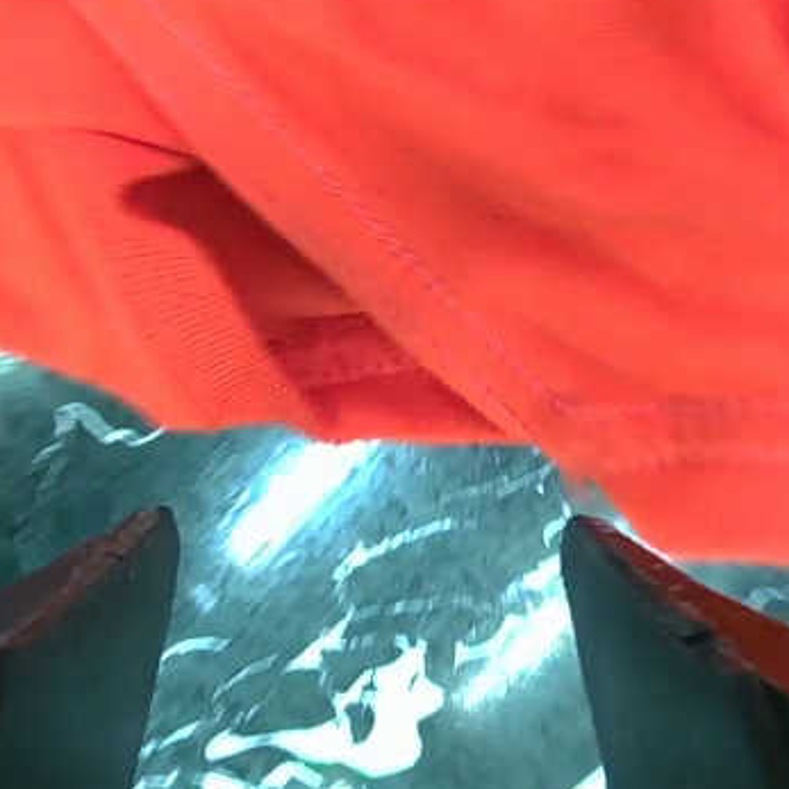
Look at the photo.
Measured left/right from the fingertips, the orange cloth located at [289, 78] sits 0.4 inches to the left.
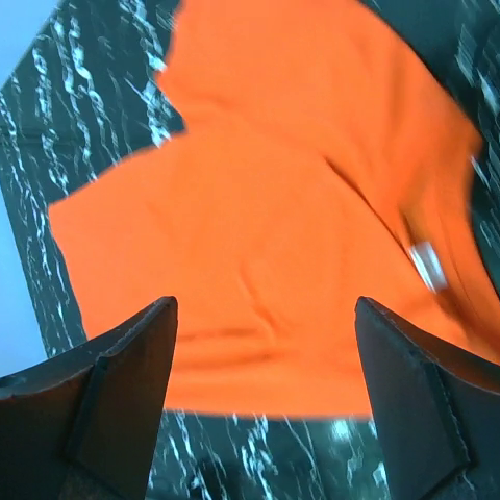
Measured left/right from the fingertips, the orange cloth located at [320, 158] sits 1.8 inches to the right.
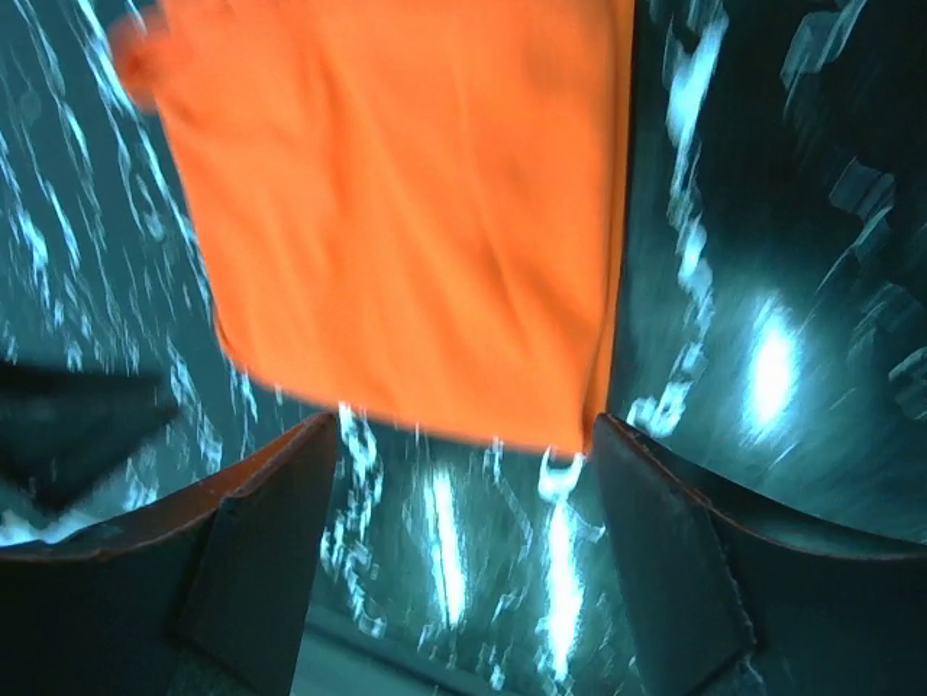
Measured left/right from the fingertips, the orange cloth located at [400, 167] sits 1.0 inches to the left.
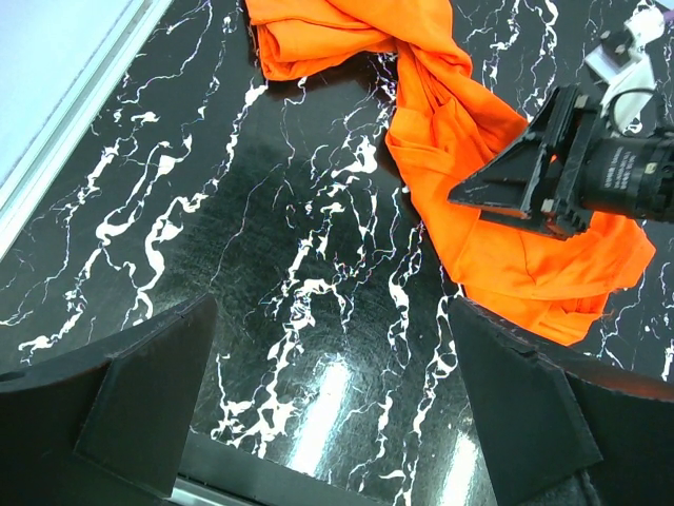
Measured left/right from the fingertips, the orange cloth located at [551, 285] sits 8.4 inches to the right.
